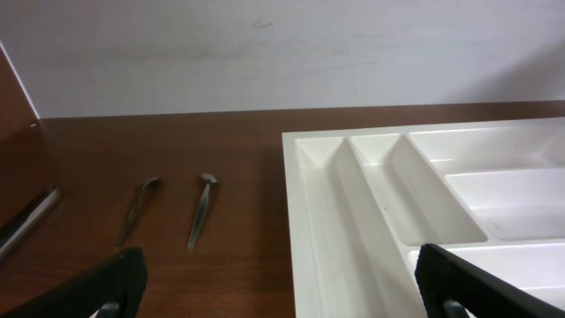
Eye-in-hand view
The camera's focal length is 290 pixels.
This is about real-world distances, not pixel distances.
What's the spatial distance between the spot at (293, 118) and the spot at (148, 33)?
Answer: In the real scene, the spot at (293, 118) and the spot at (148, 33) are separated by 32.4 cm, point to point.
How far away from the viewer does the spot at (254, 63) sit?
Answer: From where the picture was taken, the spot at (254, 63) is about 57.3 cm away.
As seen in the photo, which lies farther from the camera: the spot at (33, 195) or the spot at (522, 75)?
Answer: Of the pair the spot at (33, 195) and the spot at (522, 75), the one farther out is the spot at (522, 75).
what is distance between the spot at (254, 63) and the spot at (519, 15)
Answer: The distance separating the spot at (254, 63) and the spot at (519, 15) is roughly 50.7 cm.
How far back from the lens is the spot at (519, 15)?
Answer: By my estimate, the spot at (519, 15) is 53.1 cm from the camera.
